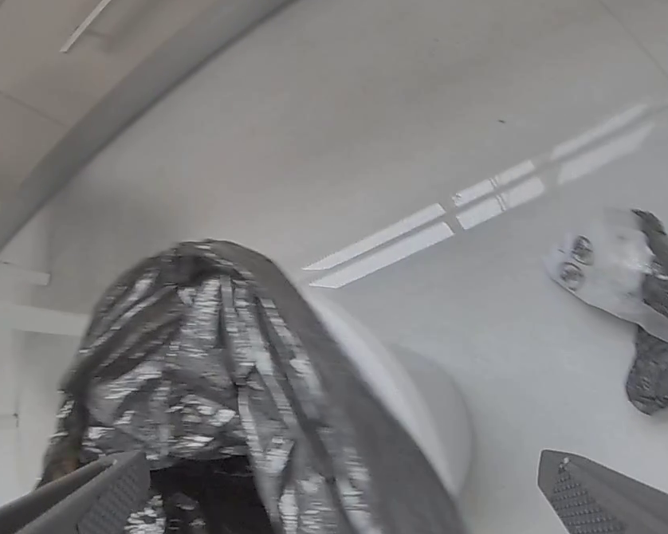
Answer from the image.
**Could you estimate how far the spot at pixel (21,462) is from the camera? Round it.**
approx. 71 centimetres

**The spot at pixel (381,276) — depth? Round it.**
approx. 43 centimetres

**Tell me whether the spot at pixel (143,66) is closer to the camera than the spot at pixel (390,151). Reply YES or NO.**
NO

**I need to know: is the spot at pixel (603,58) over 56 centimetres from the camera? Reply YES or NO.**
NO

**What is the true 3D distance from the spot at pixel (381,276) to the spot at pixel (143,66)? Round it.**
approx. 54 centimetres

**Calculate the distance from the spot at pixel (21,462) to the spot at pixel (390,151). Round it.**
approx. 96 centimetres

